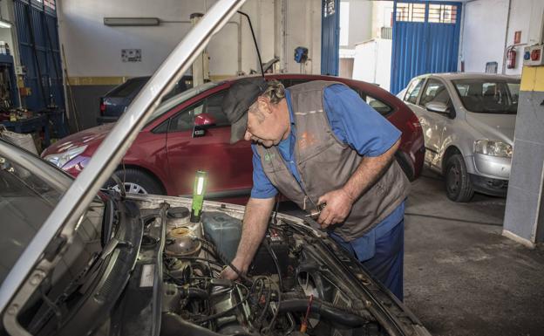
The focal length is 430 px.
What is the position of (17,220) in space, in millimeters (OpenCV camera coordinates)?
(-862, 177, 1446)

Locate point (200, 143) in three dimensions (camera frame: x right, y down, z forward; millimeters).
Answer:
(-687, -236, 4121)

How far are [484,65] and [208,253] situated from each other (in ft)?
33.6

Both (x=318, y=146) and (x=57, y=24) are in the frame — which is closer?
(x=318, y=146)

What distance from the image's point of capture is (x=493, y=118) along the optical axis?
16.8ft

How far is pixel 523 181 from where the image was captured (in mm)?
4023

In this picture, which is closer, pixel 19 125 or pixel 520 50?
pixel 19 125

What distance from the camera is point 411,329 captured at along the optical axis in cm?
147

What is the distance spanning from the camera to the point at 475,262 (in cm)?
379

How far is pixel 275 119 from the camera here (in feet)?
6.00

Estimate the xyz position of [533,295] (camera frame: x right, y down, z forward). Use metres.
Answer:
(1.99, 0.97, 3.23)

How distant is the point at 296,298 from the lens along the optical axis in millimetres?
1611

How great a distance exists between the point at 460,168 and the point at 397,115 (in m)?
1.18

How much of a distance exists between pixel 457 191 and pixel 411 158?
100cm

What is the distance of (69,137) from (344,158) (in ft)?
11.3

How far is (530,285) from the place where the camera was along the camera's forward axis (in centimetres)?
338

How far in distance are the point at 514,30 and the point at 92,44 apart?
32.7ft

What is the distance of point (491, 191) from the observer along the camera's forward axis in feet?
15.9

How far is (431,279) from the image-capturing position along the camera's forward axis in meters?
3.47

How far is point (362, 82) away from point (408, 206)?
168 cm

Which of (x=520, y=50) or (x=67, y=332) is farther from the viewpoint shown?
(x=520, y=50)

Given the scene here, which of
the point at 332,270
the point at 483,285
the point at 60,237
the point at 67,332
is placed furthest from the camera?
the point at 483,285

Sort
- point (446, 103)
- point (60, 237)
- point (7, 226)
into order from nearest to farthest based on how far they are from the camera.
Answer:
point (60, 237), point (7, 226), point (446, 103)
